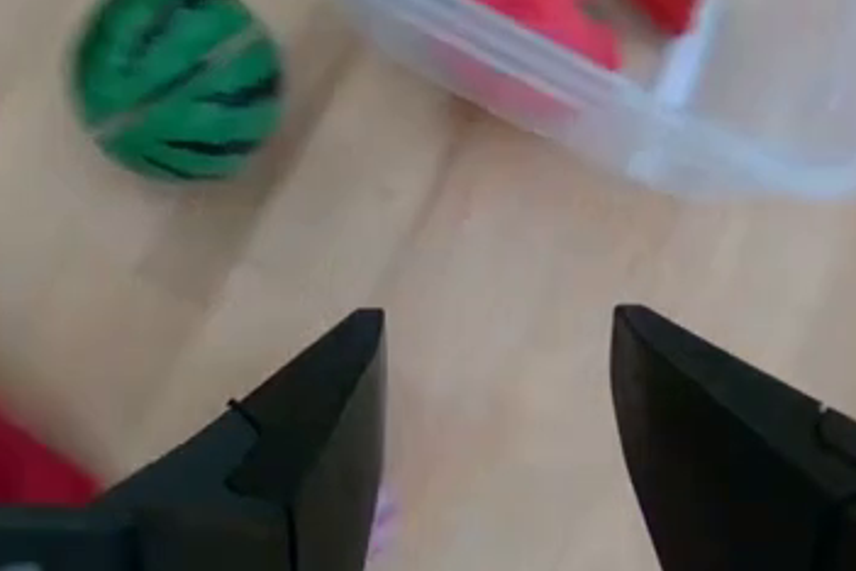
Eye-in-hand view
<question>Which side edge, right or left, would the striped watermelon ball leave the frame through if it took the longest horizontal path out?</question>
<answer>right</answer>
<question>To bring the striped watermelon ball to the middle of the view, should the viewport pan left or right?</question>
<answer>left</answer>
